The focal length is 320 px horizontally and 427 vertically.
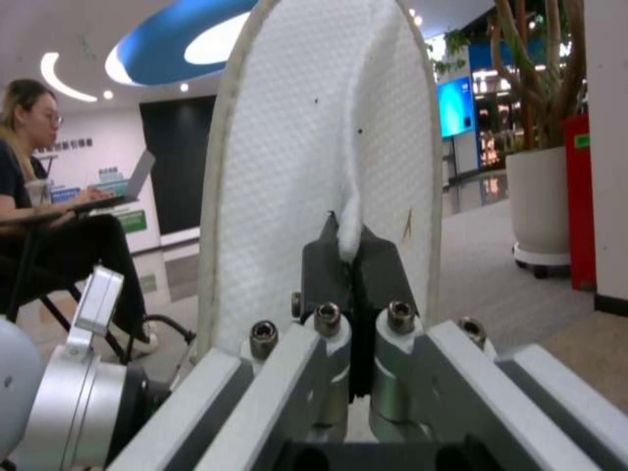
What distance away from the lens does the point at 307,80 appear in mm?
151

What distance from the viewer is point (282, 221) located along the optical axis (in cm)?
14.1

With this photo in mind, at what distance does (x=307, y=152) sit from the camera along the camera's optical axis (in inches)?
5.68

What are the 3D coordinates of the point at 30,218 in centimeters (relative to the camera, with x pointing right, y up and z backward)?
(-125.9, 5.4, -140.2)

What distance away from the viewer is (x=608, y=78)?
1156 mm

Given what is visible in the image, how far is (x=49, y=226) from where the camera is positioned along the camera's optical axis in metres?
1.466

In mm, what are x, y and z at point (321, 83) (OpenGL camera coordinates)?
(3, 53, -150)

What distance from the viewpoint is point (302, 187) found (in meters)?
0.142

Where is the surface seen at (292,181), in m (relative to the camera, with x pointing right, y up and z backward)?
(-0.010, 0.018, -0.143)

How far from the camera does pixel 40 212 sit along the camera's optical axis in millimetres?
1430

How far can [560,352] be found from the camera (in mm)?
923

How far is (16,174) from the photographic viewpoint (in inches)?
55.72
